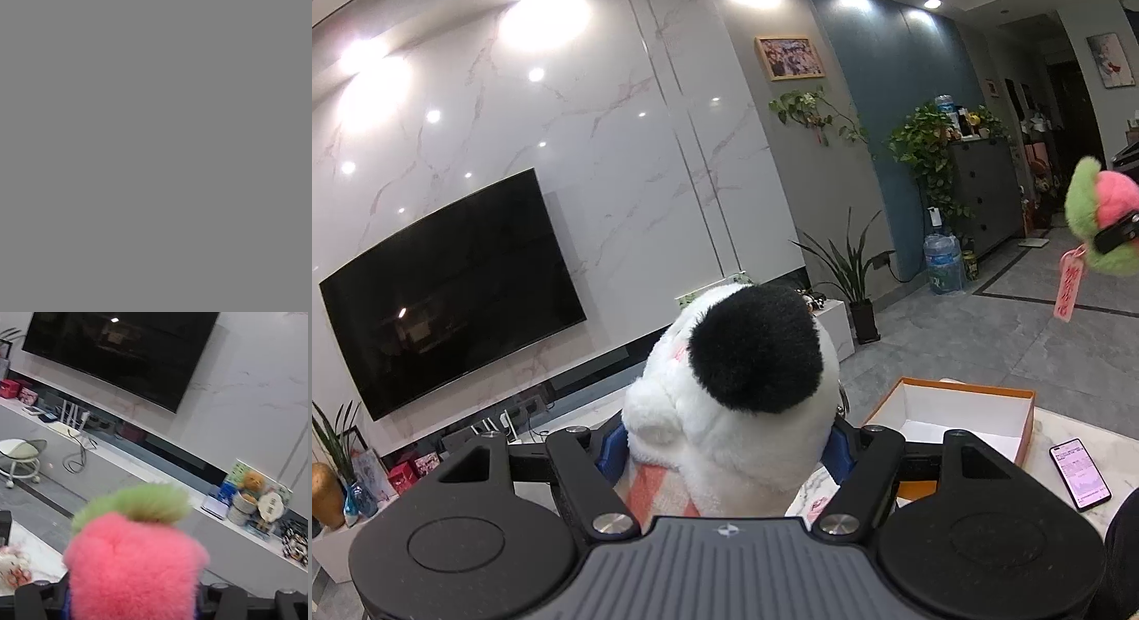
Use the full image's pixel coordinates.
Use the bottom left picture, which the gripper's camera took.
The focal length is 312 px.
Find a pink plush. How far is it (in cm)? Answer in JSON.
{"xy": [133, 583], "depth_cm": 10.0}
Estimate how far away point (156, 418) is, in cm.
188.8
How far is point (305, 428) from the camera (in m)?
1.56
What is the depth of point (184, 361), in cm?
160.5
